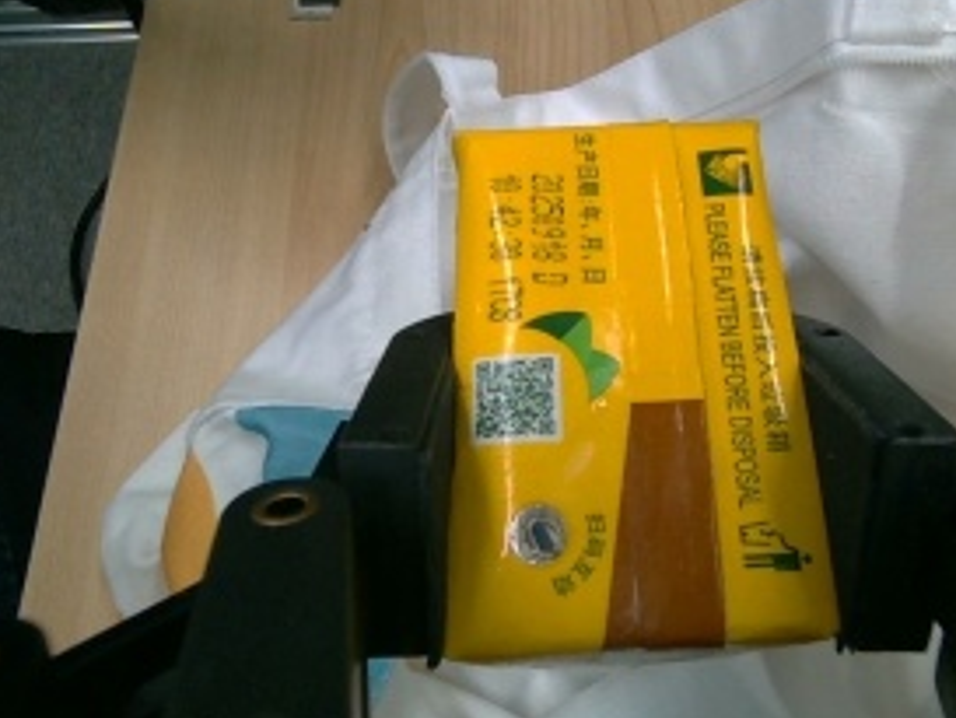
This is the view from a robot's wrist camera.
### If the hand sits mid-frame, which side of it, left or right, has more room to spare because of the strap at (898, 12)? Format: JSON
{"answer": "left"}

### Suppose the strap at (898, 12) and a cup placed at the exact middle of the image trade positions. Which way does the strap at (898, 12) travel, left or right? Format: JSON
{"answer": "left"}

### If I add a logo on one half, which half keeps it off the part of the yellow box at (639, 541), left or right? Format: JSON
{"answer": "left"}

